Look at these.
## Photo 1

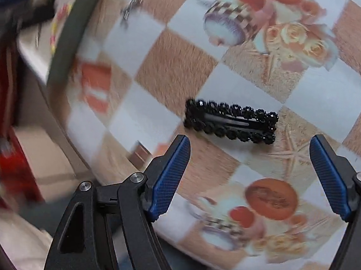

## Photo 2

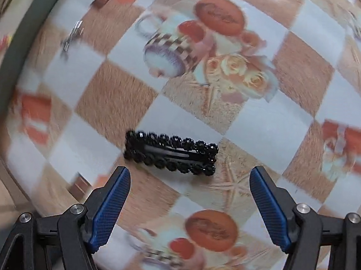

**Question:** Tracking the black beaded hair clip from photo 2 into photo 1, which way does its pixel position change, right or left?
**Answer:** right

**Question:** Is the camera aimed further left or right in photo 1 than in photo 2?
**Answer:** left

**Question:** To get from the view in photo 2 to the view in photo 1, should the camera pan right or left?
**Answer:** left

